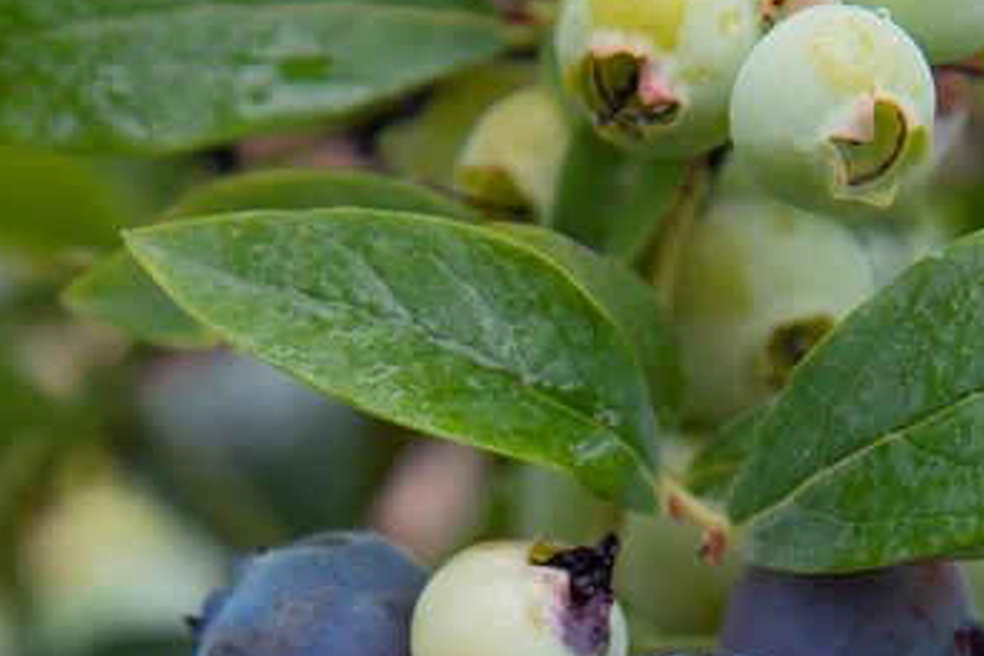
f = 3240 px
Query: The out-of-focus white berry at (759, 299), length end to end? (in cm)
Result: That's around 1.4 centimeters.
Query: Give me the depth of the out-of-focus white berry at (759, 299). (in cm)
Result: That's 19.1 centimeters.
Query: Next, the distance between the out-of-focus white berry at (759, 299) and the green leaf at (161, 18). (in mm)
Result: Somewhere around 41 millimeters.
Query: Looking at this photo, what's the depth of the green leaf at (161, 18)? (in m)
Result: That's 0.198 meters.
